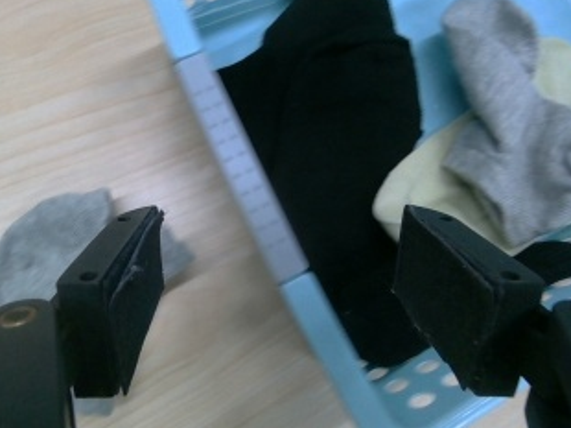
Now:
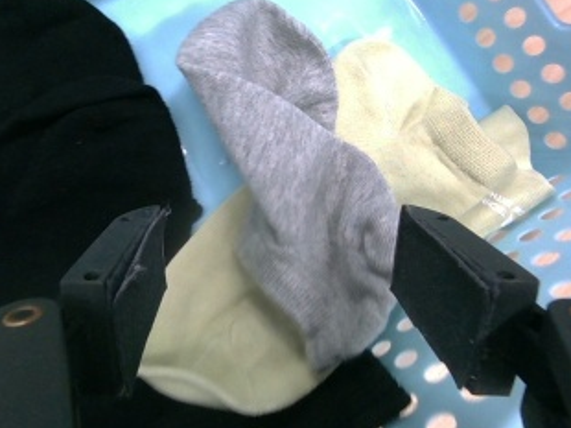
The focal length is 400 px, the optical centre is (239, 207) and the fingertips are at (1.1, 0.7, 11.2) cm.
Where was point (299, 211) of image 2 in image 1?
[519, 131]
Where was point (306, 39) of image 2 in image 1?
[526, 23]
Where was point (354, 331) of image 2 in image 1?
[552, 215]
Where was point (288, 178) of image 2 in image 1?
[514, 108]
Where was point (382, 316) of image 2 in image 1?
out of view
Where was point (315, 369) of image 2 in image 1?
[515, 242]
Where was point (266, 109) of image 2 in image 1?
[506, 60]
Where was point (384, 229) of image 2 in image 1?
out of view
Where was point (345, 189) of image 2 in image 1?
[544, 128]
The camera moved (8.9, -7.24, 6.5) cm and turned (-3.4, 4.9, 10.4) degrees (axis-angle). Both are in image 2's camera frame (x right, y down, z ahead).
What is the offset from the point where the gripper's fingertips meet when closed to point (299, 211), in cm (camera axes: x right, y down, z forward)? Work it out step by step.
In image 1: (519, 131)
Lens distortion: small
With the camera's turn undone = (519, 131) rotated by (3.4, -4.9, -10.4) degrees = (456, 66)
Disparity in x = 456 − 299 = 157 px
Pixels from centre = 456 − 239 = 217 px
Depth = (focal length × move right − pixels from centre × move ahead) ÷ disparity = (400 × 8.9 − 217 × 6.5) ÷ 157 = (3560 − 1410.5) ÷ 157 = 2149.5 ÷ 157 = 13.7 cm
Right of the camera = (x − centre x) × depth ÷ focal length = (299 − 239) × 13.7 ÷ 400 = 2.1 cm
Down from the camera = (y − centre y) × depth ÷ focal length = (211 − 207) × 13.7 ÷ 400 = 0.1 cm
Offset = (right, down, depth) − fingertips = (2.1, 0.1, 13.7) − (1.1, 0.7, 11.2) = (1.0, -0.6, 2.5) cm
Would closing now pinch that exact spot? no
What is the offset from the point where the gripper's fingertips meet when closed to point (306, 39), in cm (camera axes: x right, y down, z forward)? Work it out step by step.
In image 1: (526, 23)
Lens distortion: small
With the camera's turn undone = (526, 23) rotated by (3.4, -4.9, -10.4) degrees = (447, -41)
Disparity in x = 447 − 306 = 141 px
Pixels from centre = 447 − 239 = 208 px
Depth = (focal length × move right − pixels from centre × move ahead) ÷ disparity = (400 × 8.9 − 208 × 6.5) ÷ 141 = (3560 − 1352) ÷ 141 = 2208 ÷ 141 = 15.7 cm
Right of the camera = (x − centre x) × depth ÷ focal length = (306 − 239) × 15.7 ÷ 400 = 2.6 cm
Down from the camera = (y − centre y) × depth ÷ focal length = (39 − 207) × 15.7 ÷ 400 = -6.6 cm
Offset = (right, down, depth) − fingertips = (2.6, -6.6, 15.7) − (1.1, 0.7, 11.2) = (1.5, -7.3, 4.5) cm
Would closing now pinch that exact spot? no
